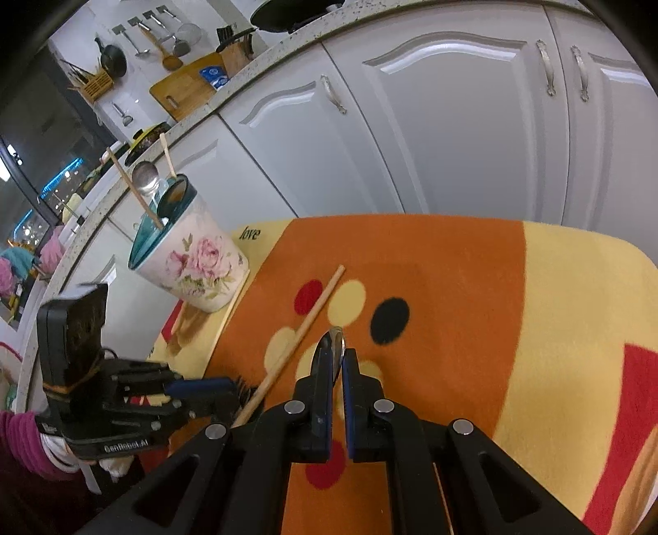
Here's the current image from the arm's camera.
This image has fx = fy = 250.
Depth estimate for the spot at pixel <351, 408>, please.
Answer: 78 mm
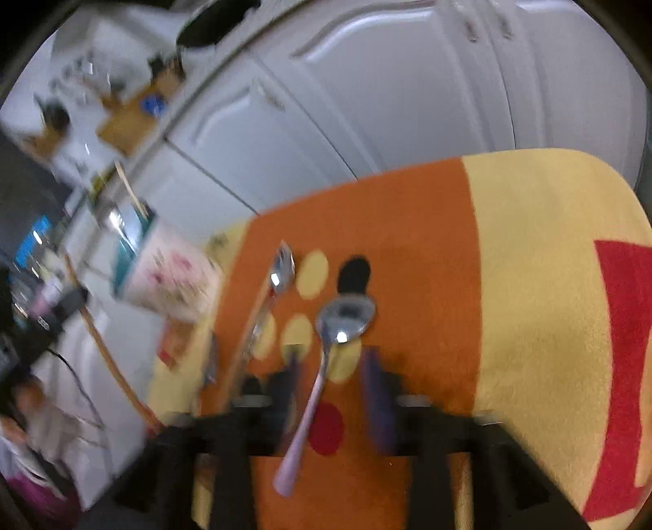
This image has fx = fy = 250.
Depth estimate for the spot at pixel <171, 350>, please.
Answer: 317 mm
